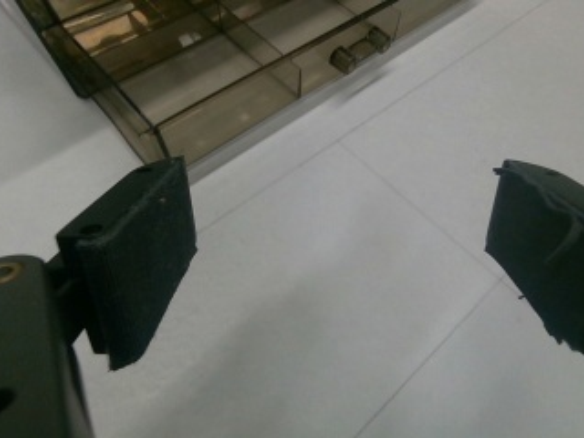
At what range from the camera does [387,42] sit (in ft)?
0.641

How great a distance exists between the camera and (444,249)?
0.503 feet

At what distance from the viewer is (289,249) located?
0.510ft

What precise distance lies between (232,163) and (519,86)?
0.153 m

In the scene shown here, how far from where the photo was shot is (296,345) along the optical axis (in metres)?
0.137

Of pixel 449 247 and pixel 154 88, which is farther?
pixel 154 88

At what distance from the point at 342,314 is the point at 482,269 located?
2.30 inches

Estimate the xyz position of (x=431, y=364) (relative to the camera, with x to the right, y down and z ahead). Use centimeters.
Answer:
(4.8, 5.0, 13.2)

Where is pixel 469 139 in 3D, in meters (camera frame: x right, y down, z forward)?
(0.084, -0.037, 0.180)

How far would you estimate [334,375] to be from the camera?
0.431 feet

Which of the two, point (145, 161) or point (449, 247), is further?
point (145, 161)

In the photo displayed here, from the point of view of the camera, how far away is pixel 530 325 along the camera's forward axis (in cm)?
13.8

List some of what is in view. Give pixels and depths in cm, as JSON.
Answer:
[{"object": "brown box", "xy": [203, 62], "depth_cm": 21.0}]

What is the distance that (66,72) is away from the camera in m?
0.184

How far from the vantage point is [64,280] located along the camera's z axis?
0.225 ft

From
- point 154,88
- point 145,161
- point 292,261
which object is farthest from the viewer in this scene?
point 154,88

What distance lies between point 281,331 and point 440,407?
58 millimetres

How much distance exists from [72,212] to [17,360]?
5.10 inches
